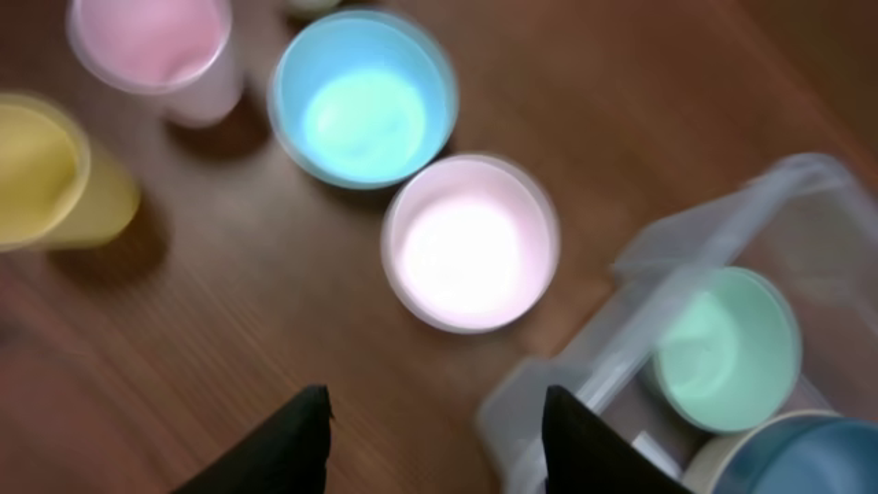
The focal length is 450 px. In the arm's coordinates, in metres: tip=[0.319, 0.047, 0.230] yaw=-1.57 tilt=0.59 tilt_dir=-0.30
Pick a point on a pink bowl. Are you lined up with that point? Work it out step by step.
Pink bowl: pixel (471, 244)
Spot straight below the gripper: (373, 326)
Offset right in the image ≈ 0.074 m
Offset up in the image ≈ 0.064 m
Image right, in the arm's axes = (cos(yaw), sin(yaw)) = (cos(-1.57), sin(-1.57)) = (0.001, -1.000)
Image up, in the arm's axes = (-sin(yaw), cos(yaw)) = (1.000, 0.001)
Move = offset right × image right + offset up × image up = 0.074 × (0.001, -1.000) + 0.064 × (1.000, 0.001) = (0.064, -0.074) m
Target = tip + move = (0.319, 0.047) + (0.064, -0.074) = (0.383, -0.027) m
Distance to move = √(0.064² + (-0.074)²) = 0.098 m
Lined up (within 0.02 m)? 0.098 ≥ 0.02, so no
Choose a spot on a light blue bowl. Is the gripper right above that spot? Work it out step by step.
Light blue bowl: pixel (364, 87)
Spot straight below the gripper: (373, 326)
Offset right in the image ≈ -0.013 m
Offset up in the image ≈ 0.185 m
Image right, in the arm's axes = (cos(yaw), sin(yaw)) = (cos(-1.57), sin(-1.57)) = (0.001, -1.000)
Image up, in the arm's axes = (-sin(yaw), cos(yaw)) = (1.000, 0.001)
Move = offset right × image right + offset up × image up = -0.013 × (0.001, -1.000) + 0.185 × (1.000, 0.001) = (0.185, 0.013) m
Target = tip + move = (0.319, 0.047) + (0.185, 0.013) = (0.504, 0.060) m
Distance to move = √(0.185² + 0.013²) = 0.185 m
Lined up (within 0.02 m)? 0.185 ≥ 0.02, so no
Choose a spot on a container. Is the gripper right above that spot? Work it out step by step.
Container: pixel (790, 231)
Spot straight below the gripper: (373, 326)
Offset right in the image ≈ 0.269 m
Offset up in the image ≈ 0.070 m
Image right, in the arm's axes = (cos(yaw), sin(yaw)) = (cos(-1.57), sin(-1.57)) = (0.001, -1.000)
Image up, in the arm's axes = (-sin(yaw), cos(yaw)) = (1.000, 0.001)
Move = offset right × image right + offset up × image up = 0.269 × (0.001, -1.000) + 0.070 × (1.000, 0.001) = (0.070, -0.269) m
Target = tip + move = (0.319, 0.047) + (0.070, -0.269) = (0.389, -0.222) m
Distance to move = √(0.070² + (-0.269)²) = 0.278 m
Lined up (within 0.02 m)? 0.278 ≥ 0.02, so no
